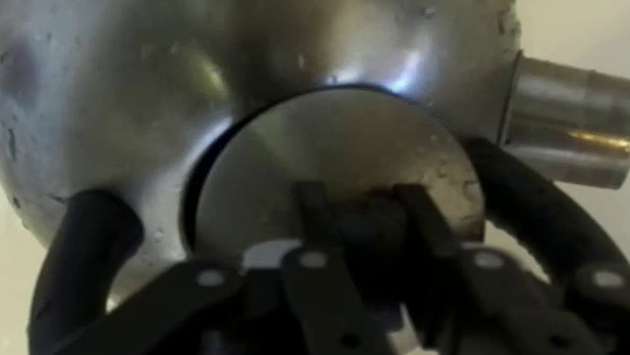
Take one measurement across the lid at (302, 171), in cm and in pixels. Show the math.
True span: about 5.8 cm
Opposite edges: (206, 178), (468, 160)
Apparent span = sqrt((468 - 206)^2 + (178 - 160)^2) = 263 px
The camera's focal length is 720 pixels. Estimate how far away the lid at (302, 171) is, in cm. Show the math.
Depth = focal length * true span / apparent span = 720 * 5.8 / 263 = 15.9 cm
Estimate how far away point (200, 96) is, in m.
0.157
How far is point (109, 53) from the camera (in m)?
0.160
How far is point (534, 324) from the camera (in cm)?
10.1
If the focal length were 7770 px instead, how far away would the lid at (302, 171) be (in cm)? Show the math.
Depth = focal length * true span / apparent span = 7770 * 5.8 / 263 = 171.4 cm
